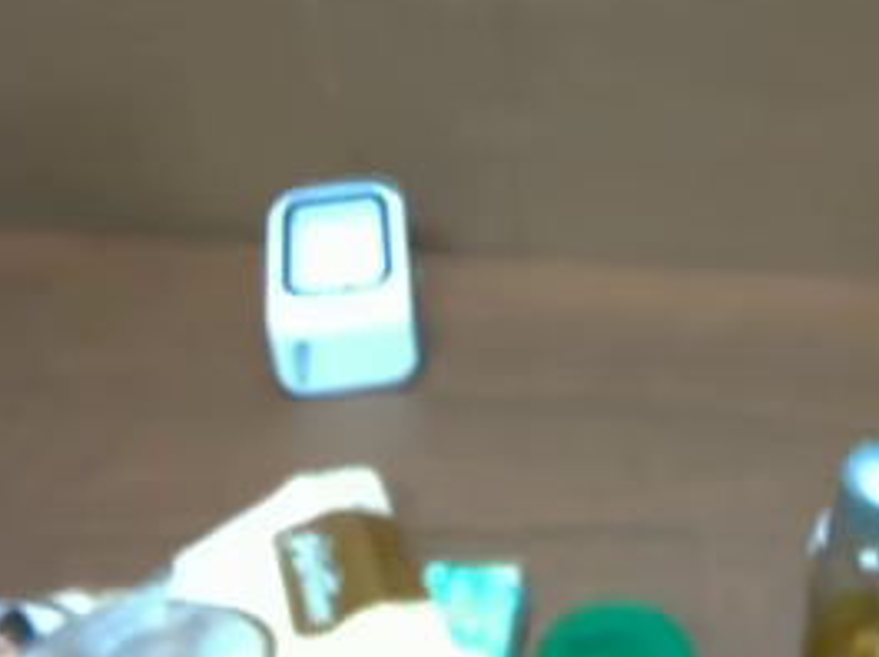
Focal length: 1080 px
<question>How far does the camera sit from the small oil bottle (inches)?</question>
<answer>15.5 inches.</answer>
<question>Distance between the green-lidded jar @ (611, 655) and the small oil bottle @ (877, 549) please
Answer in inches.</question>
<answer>4.3 inches.</answer>
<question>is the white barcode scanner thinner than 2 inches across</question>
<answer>Nope.</answer>
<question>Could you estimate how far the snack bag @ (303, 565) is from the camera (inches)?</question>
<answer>19.7 inches.</answer>
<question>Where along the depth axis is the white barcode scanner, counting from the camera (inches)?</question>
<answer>26.6 inches.</answer>
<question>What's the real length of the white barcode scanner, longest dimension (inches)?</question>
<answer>5.6 inches.</answer>
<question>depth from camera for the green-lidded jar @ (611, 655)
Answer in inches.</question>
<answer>16.4 inches.</answer>
